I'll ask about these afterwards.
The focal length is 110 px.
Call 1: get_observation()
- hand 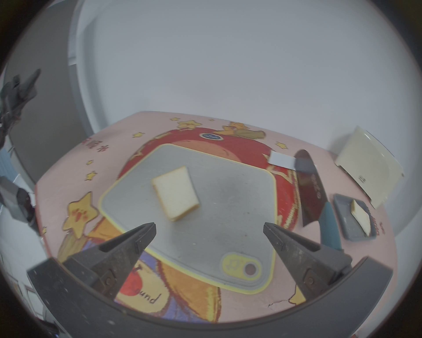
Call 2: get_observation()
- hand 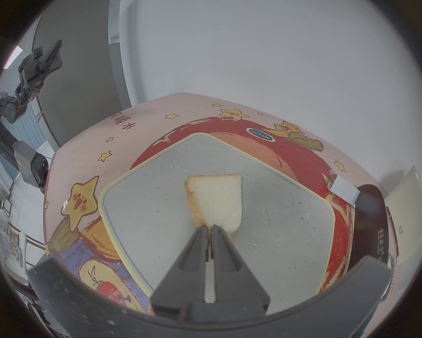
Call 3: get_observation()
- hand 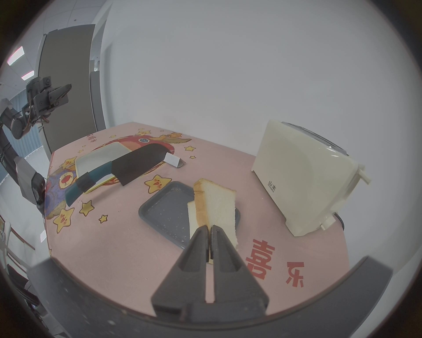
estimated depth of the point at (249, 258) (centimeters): 14
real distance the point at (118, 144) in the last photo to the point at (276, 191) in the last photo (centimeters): 44
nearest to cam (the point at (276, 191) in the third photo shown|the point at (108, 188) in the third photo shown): point at (108, 188) in the third photo shown
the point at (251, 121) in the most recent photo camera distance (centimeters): 38
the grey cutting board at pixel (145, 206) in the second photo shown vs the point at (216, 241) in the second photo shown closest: point at (216, 241) in the second photo shown
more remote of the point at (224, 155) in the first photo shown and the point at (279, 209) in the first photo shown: point at (224, 155) in the first photo shown
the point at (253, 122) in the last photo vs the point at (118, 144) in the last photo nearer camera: point at (118, 144) in the last photo
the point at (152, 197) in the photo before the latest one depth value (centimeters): 12
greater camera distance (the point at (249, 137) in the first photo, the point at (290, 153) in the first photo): point at (249, 137) in the first photo
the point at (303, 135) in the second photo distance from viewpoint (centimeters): 25
